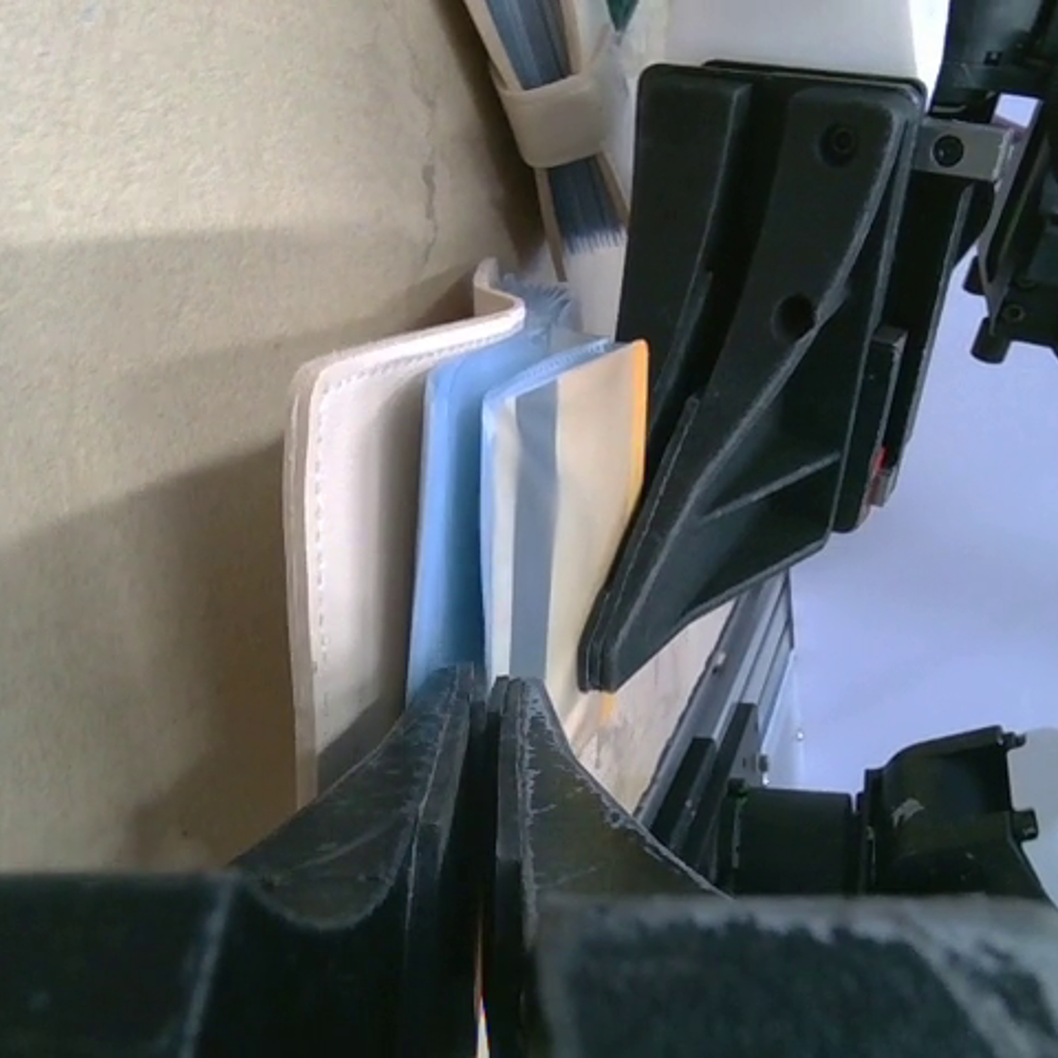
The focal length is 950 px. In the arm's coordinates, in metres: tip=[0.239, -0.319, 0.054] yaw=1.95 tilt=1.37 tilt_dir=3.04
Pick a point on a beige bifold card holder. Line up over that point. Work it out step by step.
Beige bifold card holder: at (344, 574)
Going straight down, the gripper lands at: (253, 693)
Gap right in the image ≈ -0.021 m (as if seen from straight overhead; perspective puts the point's pixel right of the landing spot)
Gap up in the image ≈ 0.016 m
Image right, in the arm's axes = (cos(yaw), sin(yaw)) = (cos(1.95), sin(1.95)) = (-0.370, 0.929)
Image up, in the arm's axes = (-sin(yaw), cos(yaw)) = (-0.929, -0.370)
Move = gap right * image right + gap up * image up = -0.021 * (-0.370, 0.929) + 0.016 * (-0.929, -0.370) = (-0.007, -0.025) m
Target = tip + move = (0.239, -0.319) + (-0.007, -0.025) = (0.232, -0.344) m
Distance to move = sqrt((-0.007)^2 + (-0.025)^2) = 0.026 m
Lined up already (within 0.02 m)? 0.026 >= 0.02, so no
